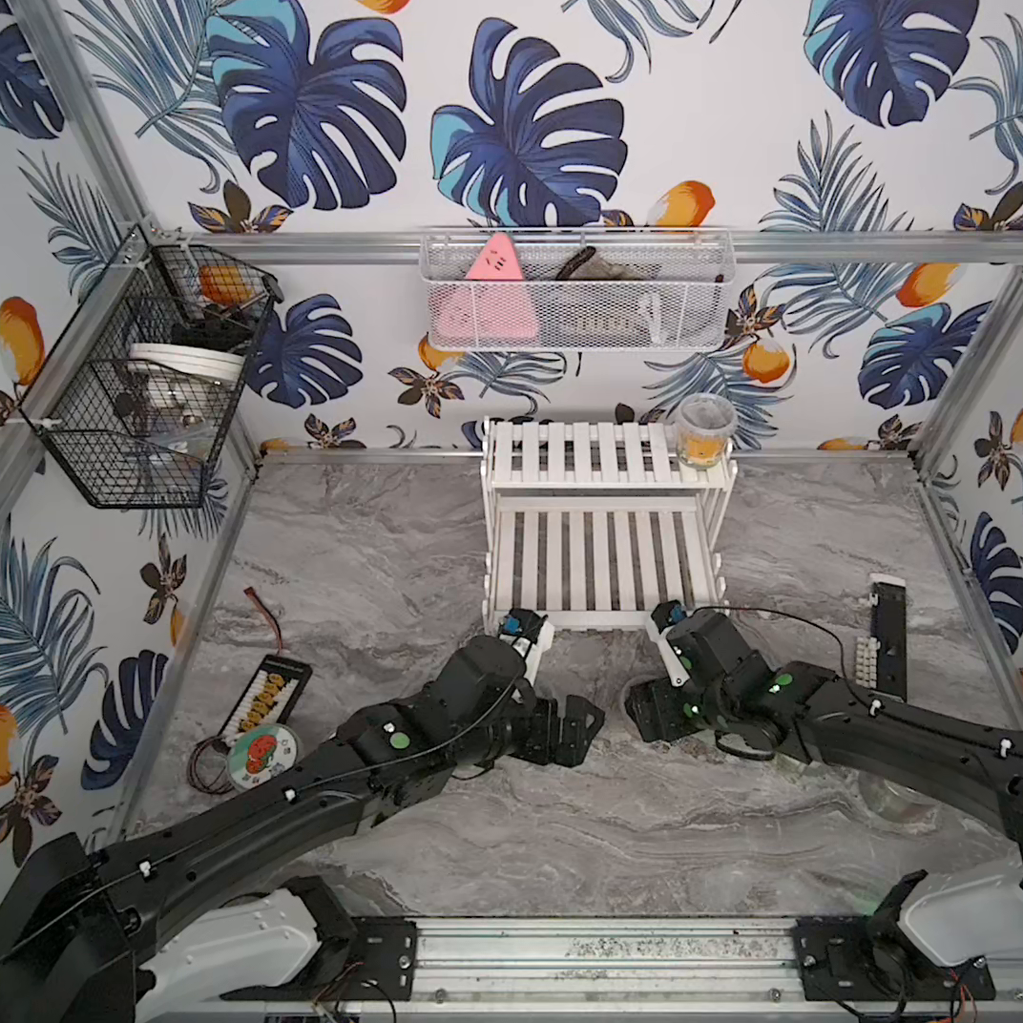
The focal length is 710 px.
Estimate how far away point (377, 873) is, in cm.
82.1
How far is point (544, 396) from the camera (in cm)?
119.7
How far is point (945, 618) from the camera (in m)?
1.034
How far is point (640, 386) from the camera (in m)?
1.171
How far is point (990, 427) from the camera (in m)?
1.112
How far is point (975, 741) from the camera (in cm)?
50.6
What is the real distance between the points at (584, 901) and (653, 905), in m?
0.077
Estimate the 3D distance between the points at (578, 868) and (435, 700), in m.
0.352
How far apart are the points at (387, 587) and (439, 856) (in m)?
0.401
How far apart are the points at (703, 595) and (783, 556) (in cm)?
26.9
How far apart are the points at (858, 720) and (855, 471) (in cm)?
75.8
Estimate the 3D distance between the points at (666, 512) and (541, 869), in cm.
48.2
